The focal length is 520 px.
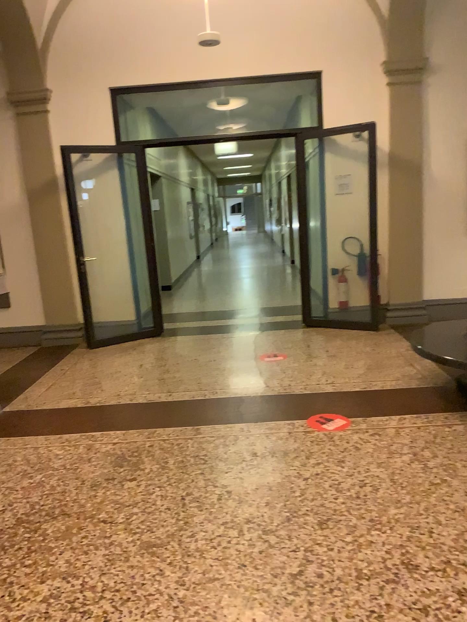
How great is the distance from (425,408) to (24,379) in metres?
3.62

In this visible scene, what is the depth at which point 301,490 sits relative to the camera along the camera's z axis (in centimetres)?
273

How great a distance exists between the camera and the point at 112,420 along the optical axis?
3834 mm

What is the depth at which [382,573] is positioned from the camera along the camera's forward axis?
2.08 m

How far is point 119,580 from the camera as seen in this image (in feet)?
7.02

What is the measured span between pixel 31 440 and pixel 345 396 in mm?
2316

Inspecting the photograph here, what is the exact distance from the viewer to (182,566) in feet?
7.22

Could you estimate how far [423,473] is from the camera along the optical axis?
9.20 feet

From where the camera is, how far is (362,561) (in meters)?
2.16

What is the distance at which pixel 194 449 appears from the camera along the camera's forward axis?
3293 millimetres

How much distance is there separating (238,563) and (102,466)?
1.25 metres

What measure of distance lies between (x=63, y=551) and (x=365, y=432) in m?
1.94

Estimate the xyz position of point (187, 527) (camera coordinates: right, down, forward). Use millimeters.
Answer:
(-216, 1069, 2471)

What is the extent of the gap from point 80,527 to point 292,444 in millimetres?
1363

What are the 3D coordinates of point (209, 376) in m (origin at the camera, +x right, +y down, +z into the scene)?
(-0.21, 0.66, 4.66)

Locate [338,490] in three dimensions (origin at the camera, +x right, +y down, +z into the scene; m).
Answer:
(0.55, 0.98, 2.70)

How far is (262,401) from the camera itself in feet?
13.2
